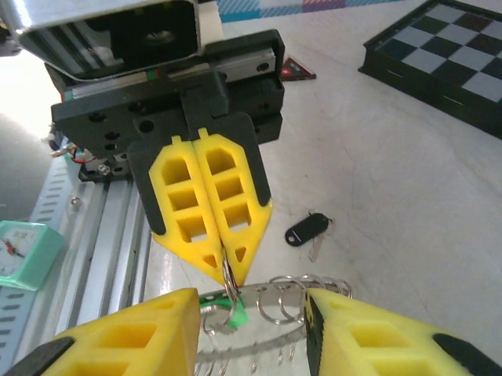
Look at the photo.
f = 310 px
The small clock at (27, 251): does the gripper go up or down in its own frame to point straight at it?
Move down.
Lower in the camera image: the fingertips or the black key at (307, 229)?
In the camera image, the fingertips appear lower than the black key at (307, 229).
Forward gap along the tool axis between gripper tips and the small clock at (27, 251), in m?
The small clock at (27, 251) is 0.173 meters ahead.
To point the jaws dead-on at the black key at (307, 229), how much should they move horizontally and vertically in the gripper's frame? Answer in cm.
You'd move 5.9 centimeters to the right and 10.3 centimeters down.
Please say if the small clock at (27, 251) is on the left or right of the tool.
From what I can see, left.
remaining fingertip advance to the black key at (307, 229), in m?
Approximately 0.195 meters.
